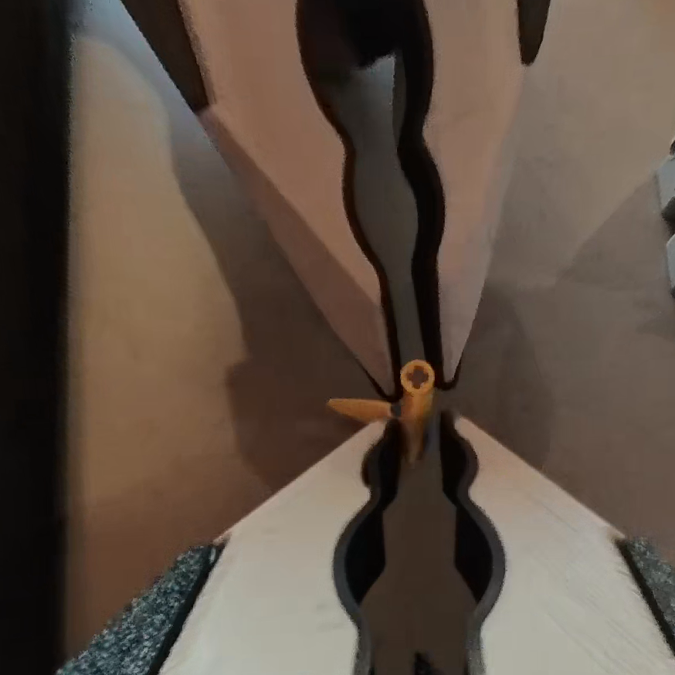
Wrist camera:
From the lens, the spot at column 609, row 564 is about 8.0 cm away.
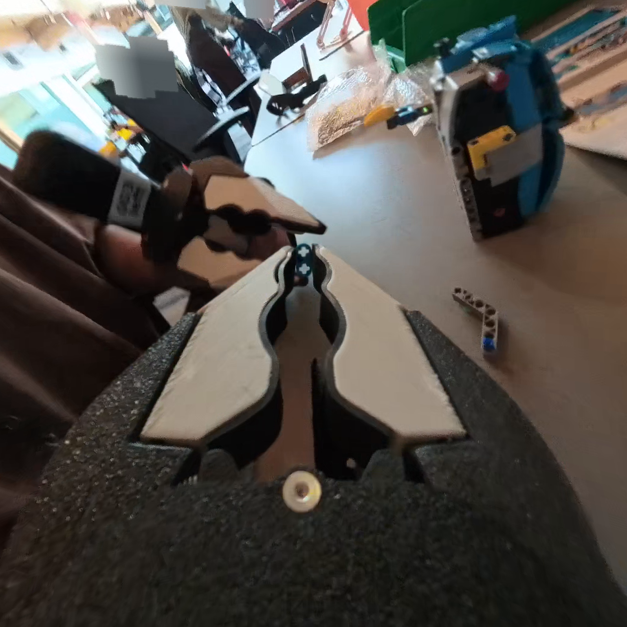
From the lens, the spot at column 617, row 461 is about 14.5 cm away.
